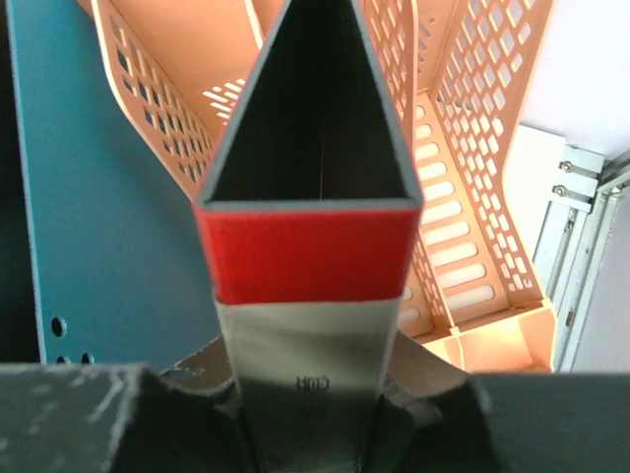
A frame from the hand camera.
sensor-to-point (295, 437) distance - 7.7cm
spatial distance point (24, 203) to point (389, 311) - 17.7cm
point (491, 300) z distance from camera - 43.2cm
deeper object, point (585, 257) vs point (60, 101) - point (585, 257)
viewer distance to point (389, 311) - 5.8cm
